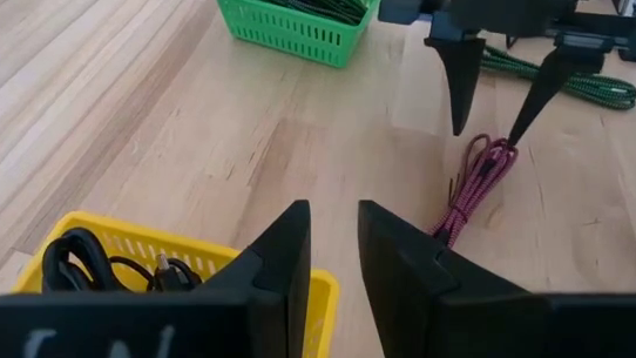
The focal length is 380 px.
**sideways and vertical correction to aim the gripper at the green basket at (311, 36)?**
left by 0.3 centimetres and up by 3.7 centimetres

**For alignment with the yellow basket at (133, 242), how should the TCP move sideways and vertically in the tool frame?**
left by 10.2 centimetres and down by 6.0 centimetres

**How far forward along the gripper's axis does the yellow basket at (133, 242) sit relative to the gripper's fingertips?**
approximately 7.9 centimetres

